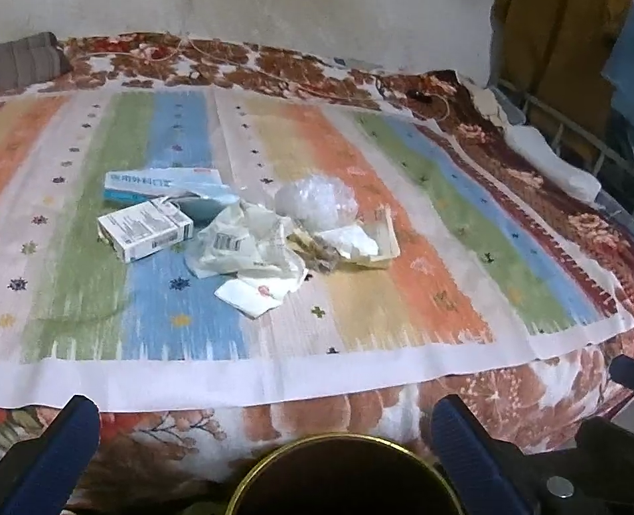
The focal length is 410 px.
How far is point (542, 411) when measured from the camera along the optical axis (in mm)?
494

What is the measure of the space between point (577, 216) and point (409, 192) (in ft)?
1.674

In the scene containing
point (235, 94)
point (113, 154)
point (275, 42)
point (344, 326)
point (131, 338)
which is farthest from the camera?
point (275, 42)

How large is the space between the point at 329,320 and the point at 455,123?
1.068 m

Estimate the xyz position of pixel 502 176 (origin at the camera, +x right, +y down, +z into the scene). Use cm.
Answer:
(51.0, -22.6, 102.4)

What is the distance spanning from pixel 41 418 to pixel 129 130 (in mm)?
603

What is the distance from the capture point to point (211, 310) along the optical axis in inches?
15.88

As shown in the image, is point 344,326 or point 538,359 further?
point 538,359

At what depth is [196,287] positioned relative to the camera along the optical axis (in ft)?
1.402

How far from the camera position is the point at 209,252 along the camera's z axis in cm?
44.2

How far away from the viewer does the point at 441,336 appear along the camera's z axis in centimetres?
45.8

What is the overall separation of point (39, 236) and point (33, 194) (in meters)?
0.117

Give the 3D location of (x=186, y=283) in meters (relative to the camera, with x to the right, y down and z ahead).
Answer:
(-0.143, 0.027, 0.430)

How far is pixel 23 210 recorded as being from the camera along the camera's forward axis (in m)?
0.455

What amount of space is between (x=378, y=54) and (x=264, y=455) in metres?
1.390

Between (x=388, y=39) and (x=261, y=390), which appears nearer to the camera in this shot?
(x=261, y=390)

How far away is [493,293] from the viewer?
0.563 metres

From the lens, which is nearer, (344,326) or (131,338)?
(131,338)

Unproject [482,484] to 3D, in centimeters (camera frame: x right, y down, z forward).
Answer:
(4.0, 5.1, 7.8)

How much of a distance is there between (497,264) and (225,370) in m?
0.482

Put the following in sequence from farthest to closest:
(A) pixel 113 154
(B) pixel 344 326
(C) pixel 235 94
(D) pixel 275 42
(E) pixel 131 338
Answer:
(D) pixel 275 42 > (C) pixel 235 94 > (A) pixel 113 154 > (B) pixel 344 326 > (E) pixel 131 338

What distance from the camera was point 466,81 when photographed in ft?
4.662

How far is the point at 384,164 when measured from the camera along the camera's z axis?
0.843 metres
